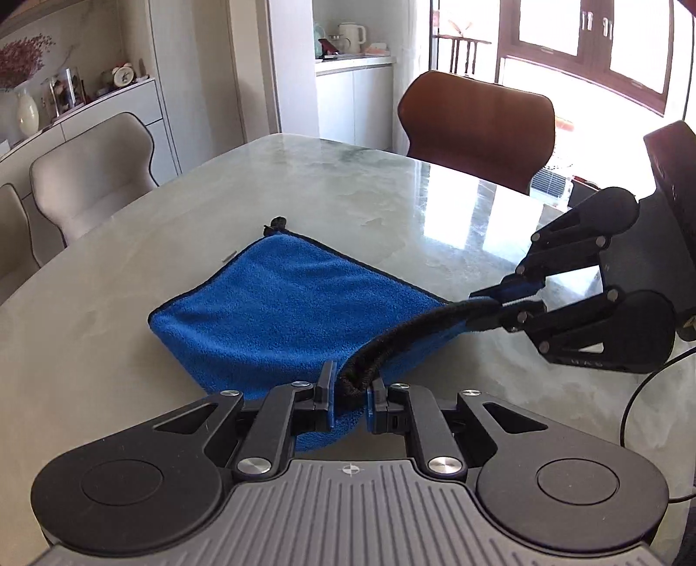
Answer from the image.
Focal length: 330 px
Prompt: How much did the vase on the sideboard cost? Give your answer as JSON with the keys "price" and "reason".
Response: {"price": null, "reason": "I can't tell the price from a photo."}

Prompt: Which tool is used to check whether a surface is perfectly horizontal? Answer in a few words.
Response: A spirit level

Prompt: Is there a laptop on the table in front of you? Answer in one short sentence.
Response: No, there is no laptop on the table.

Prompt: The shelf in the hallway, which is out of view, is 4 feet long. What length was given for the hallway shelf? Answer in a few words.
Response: 4 feet

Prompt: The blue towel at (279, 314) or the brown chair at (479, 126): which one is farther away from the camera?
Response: the brown chair

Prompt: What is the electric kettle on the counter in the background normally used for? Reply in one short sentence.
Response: It is normally used for boiling water.

